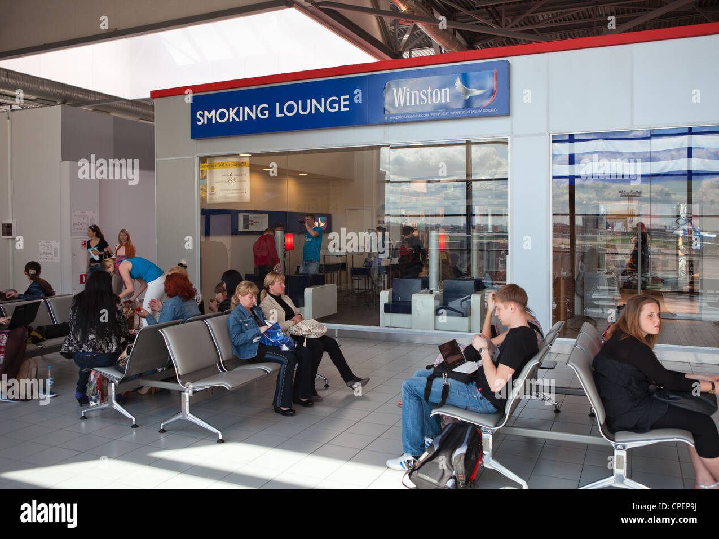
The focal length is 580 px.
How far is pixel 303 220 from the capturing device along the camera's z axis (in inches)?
381

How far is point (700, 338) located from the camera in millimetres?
7483

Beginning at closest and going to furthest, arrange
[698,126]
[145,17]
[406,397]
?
[406,397], [698,126], [145,17]

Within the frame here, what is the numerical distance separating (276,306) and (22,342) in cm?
261

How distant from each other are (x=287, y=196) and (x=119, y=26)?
5.17 m

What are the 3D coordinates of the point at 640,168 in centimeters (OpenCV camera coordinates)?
(366, -132, 761)

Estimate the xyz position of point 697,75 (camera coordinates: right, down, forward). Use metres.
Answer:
(4.18, -2.39, 7.23)

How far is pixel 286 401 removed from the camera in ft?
17.7

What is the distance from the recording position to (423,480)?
11.7 feet

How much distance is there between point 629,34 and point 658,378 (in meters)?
5.64

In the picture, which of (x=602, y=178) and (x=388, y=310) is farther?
(x=388, y=310)

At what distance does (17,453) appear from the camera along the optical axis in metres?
4.42

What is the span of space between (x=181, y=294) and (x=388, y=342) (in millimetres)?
3973

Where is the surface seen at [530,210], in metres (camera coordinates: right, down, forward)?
(2.35, -0.81, 8.02)

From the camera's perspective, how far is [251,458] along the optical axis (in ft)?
14.3

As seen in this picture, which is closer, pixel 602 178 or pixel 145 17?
pixel 602 178

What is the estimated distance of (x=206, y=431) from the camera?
5.01 metres

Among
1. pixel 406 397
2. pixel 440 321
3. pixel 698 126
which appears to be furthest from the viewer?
pixel 440 321

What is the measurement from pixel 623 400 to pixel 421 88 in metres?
6.08

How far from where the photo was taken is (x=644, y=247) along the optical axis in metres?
7.68

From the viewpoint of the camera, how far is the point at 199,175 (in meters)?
10.3

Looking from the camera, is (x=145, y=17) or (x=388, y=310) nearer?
(x=388, y=310)

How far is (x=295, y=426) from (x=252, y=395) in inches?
46.6
